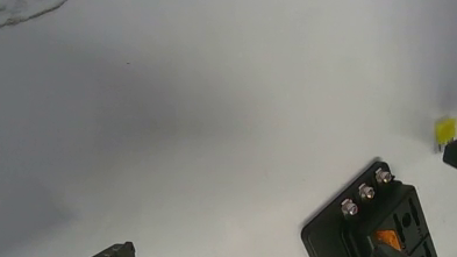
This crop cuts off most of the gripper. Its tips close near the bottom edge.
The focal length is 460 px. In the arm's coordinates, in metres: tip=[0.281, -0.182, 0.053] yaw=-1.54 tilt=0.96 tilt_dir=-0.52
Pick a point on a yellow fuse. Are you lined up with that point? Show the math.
Yellow fuse: pixel (444, 128)
Going straight down, the gripper lands at: (169, 229)
Offset right in the picture ~ 0.193 m
Offset up in the picture ~ 0.045 m
Picture right, in the arm's axes = (cos(yaw), sin(yaw)) = (cos(-1.54), sin(-1.54)) = (0.031, -1.000)
Picture up, in the arm's axes = (-sin(yaw), cos(yaw)) = (1.000, 0.031)
Move = offset right * picture right + offset up * picture up = 0.193 * (0.031, -1.000) + 0.045 * (1.000, 0.031) = (0.051, -0.192) m
New position = tip + move = (0.281, -0.182) + (0.051, -0.192) = (0.332, -0.374) m
Distance to move = sqrt(0.051**2 + (-0.192)**2) = 0.199 m
Lined up (within 0.02 m)? 0.199 >= 0.02, so no
